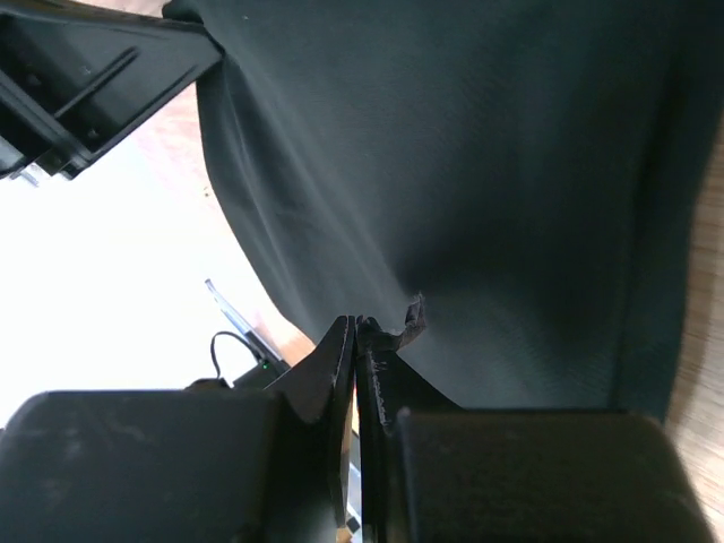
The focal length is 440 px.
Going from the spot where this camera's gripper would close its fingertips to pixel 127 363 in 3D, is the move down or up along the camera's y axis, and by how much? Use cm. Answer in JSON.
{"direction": "down", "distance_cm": 15.9}

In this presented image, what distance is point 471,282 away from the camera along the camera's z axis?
130 millimetres

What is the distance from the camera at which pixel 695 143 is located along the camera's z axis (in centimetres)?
7.7

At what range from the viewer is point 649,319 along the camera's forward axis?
0.100m

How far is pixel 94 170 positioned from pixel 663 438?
83.1cm

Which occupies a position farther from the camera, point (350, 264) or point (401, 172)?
point (350, 264)

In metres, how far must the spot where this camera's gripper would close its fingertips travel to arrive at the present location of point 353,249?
0.038

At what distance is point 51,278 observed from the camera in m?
0.722

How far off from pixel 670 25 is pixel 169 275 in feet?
2.863

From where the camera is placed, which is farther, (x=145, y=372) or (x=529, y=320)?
(x=145, y=372)

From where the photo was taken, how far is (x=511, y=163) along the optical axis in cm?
10.2

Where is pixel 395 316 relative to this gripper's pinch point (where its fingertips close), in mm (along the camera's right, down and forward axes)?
(15, 0, 23)

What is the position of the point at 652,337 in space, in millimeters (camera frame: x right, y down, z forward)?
(67, 15, 102)

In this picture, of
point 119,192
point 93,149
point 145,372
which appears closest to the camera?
point 93,149

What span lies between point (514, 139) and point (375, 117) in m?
0.044

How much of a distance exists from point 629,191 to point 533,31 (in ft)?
0.119

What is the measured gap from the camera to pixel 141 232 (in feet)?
2.558

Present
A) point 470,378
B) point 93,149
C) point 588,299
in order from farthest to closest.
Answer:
point 93,149 → point 470,378 → point 588,299

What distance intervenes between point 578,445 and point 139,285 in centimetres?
88.7

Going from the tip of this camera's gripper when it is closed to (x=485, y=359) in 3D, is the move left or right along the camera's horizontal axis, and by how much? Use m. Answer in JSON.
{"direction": "right", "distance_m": 0.042}

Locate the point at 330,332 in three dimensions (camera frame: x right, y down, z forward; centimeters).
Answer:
(-0.9, 1.7, 12.5)

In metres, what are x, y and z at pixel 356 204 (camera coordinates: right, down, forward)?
(-0.002, -0.023, 0.152)

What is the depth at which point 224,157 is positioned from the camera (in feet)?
0.780

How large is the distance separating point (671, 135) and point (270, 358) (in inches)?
24.26

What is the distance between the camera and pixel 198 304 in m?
0.887

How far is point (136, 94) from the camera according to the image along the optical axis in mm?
208

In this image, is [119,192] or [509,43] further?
[119,192]
